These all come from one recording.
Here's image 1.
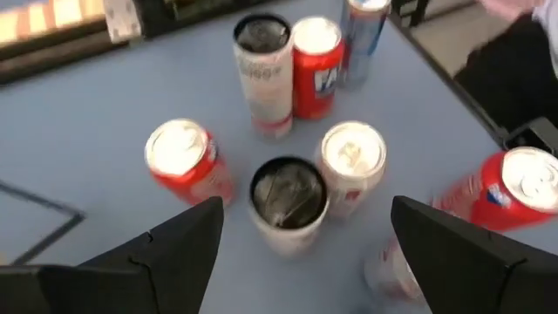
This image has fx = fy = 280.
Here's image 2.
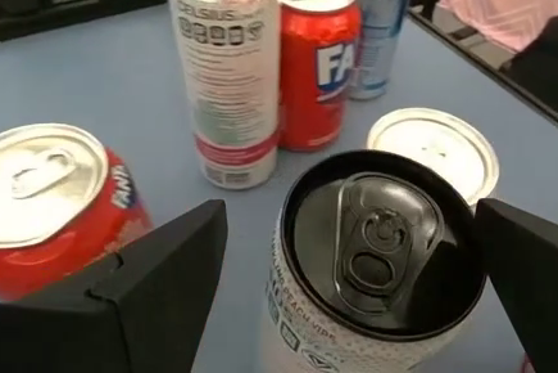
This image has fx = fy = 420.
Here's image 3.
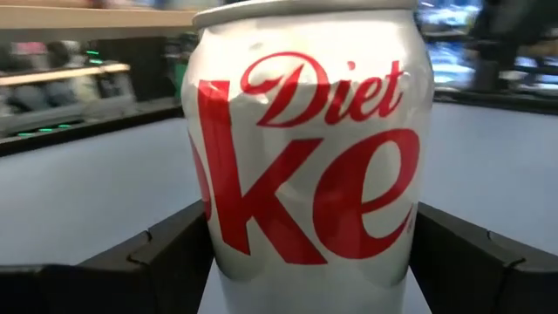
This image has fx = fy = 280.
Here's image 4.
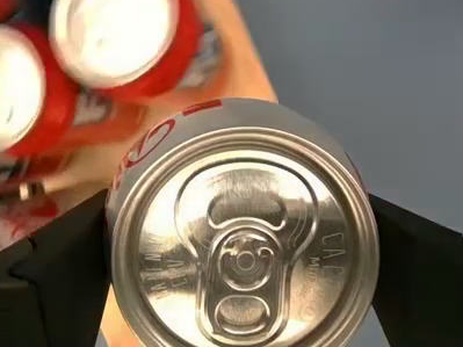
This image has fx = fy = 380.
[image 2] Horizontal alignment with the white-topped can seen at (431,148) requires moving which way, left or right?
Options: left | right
right
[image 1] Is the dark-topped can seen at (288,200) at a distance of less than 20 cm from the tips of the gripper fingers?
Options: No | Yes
Yes
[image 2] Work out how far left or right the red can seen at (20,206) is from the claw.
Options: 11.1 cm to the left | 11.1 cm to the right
11.1 cm to the left
